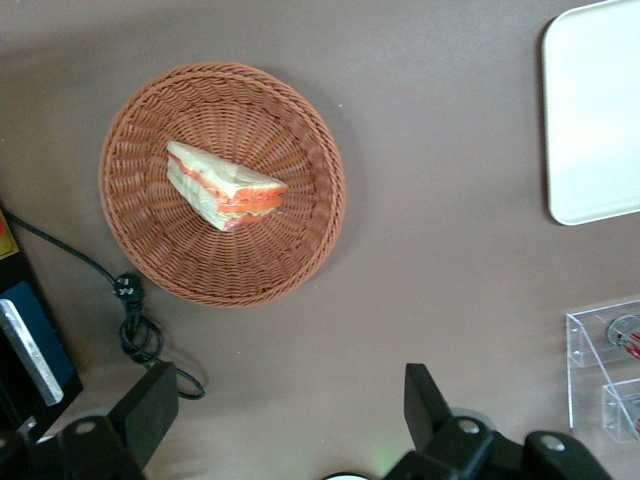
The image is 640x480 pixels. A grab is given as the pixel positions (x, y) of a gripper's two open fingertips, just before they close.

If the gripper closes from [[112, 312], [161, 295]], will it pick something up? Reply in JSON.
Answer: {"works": true}

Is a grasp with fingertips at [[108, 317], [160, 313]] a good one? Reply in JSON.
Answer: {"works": true}

